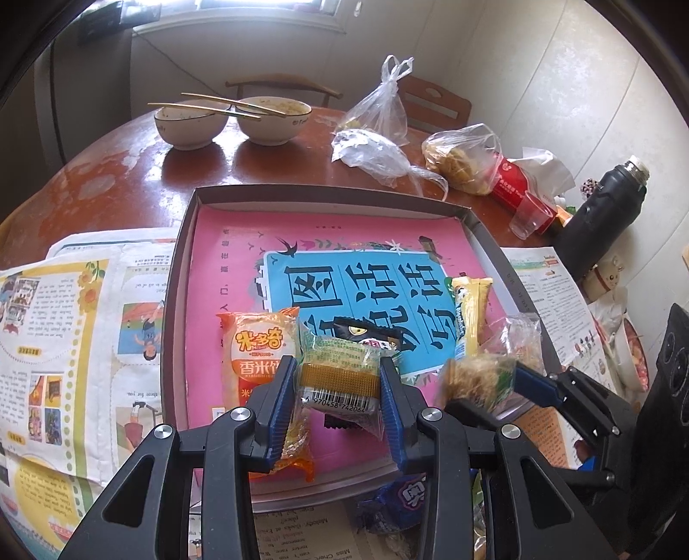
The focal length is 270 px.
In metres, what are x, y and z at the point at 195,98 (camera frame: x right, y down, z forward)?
(-0.230, -0.314, 0.291)

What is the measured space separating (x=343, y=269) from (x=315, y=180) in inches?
6.30

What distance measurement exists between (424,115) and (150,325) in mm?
1278

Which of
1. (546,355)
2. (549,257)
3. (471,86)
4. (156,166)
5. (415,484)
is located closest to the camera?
(415,484)

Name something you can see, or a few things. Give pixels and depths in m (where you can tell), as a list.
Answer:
- black flask [603,216]
- orange rice-cracker pack [254,358]: 0.131 m
- shallow box [310,196]: 0.233 m
- yellow bar [467,319]: 0.191 m
- eye [357,331]: 0.157 m
- barcode [340,400]: 0.103 m

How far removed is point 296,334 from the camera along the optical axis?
147 millimetres

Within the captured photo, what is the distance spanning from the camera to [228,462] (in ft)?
0.186

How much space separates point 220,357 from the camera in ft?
0.489

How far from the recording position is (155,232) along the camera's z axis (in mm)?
200

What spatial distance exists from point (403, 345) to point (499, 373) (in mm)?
78

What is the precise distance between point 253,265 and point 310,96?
44.67 inches

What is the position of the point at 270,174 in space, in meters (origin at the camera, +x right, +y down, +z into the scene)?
(-0.086, -0.149, 0.297)

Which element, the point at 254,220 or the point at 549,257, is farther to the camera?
the point at 549,257

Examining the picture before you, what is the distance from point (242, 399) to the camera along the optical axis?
0.382 feet

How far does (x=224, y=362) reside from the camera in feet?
0.455

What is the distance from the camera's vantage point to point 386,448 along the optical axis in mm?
144

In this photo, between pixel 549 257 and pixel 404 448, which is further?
pixel 549 257

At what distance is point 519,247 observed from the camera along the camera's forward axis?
370mm
